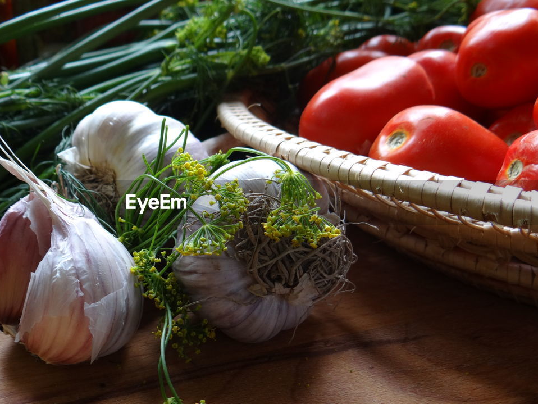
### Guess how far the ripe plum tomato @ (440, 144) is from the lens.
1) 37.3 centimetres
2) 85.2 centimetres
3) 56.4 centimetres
1

